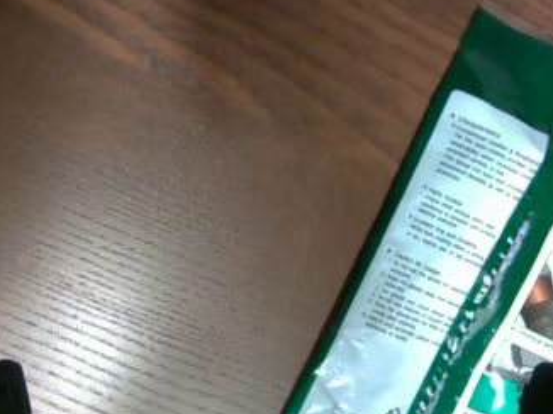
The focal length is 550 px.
Prompt: What is the forward (approach-axis) distance from the jaw tips to the teal pack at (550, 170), in centimetres?
Response: 16.4 cm

Prompt: Is the teal pack located at the right of the gripper, in this picture?
Response: Yes

